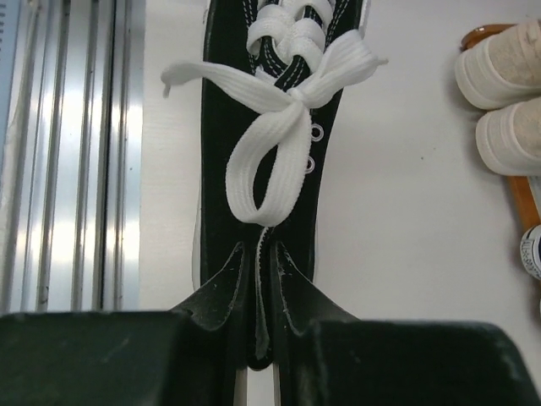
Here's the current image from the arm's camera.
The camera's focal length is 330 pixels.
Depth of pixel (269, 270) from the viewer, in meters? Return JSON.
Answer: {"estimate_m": 0.107}
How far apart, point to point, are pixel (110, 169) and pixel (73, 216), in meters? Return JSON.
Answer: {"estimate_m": 0.058}
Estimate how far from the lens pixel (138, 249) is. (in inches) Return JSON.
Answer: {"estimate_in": 13.1}
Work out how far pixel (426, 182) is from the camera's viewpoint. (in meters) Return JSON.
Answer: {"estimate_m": 0.404}
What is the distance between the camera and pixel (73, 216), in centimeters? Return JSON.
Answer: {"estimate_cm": 32.6}
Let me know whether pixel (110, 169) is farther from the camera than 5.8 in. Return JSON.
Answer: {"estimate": true}
